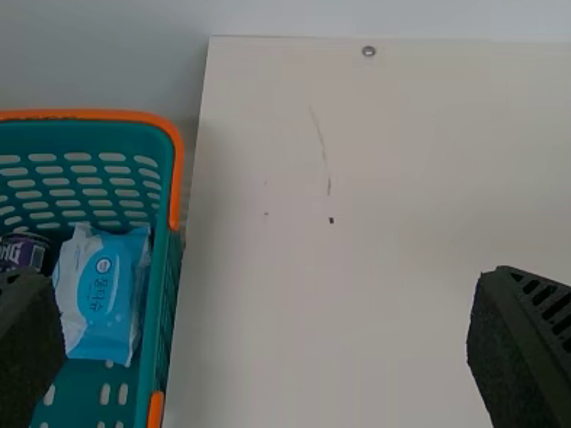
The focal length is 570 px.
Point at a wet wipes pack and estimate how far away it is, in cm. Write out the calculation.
Pixel: (99, 274)
Opposite edges: (90, 358), (104, 232)
Size in pixels = sqrt((104 - 90)^2 + (358 - 232)^2) = 127 px
Actual size ≈ 13.2 cm
Depth = focal length * actual size / size in pixels = 570 * 13.2 / 127 = 59.2 cm
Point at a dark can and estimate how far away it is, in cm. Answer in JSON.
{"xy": [19, 250], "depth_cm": 58.5}
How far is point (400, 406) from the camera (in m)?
0.430
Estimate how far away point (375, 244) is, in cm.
49.2
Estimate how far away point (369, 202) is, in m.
0.511
